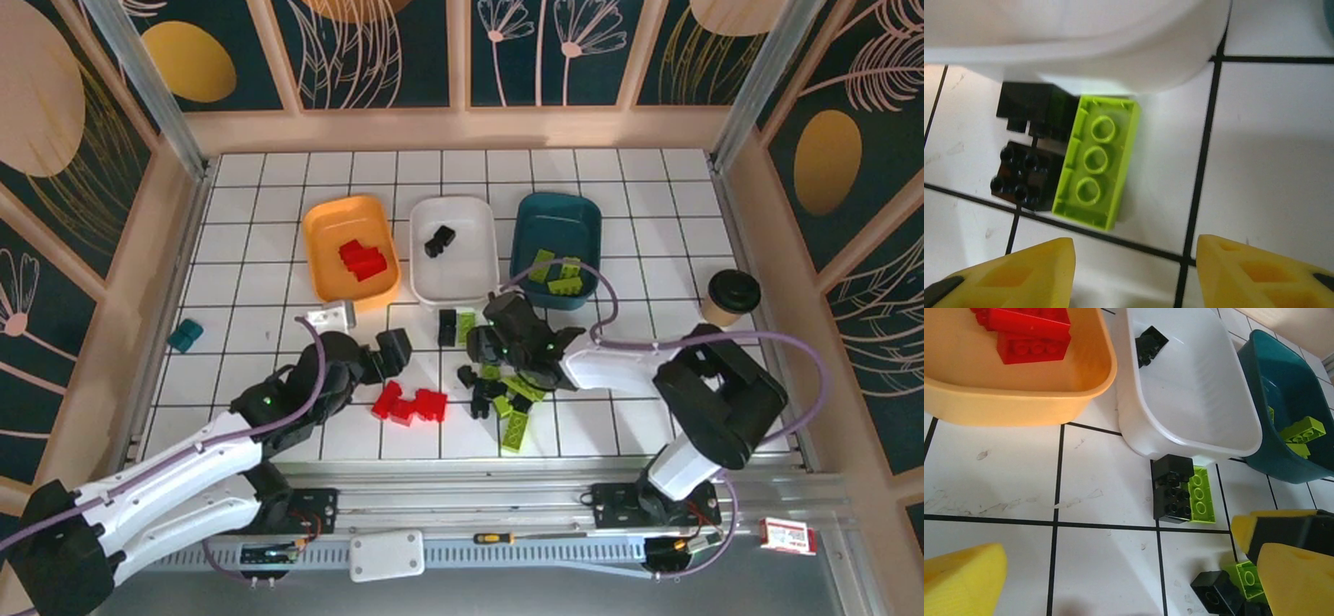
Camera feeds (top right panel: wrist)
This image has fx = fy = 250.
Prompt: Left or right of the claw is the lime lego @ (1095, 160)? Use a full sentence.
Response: Measured against the claw, the lime lego @ (1095, 160) lies left.

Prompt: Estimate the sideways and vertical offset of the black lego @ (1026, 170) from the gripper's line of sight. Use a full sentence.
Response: To point right at the black lego @ (1026, 170), I need to shift 2.1 inches to the left and 0.4 inches up.

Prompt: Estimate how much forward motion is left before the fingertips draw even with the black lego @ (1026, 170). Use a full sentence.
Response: To be level with the black lego @ (1026, 170), the gripper must still advance 1.6 inches.

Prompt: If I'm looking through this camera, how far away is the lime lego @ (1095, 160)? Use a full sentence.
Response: The lime lego @ (1095, 160) appears at a camera distance of 5.1 inches.

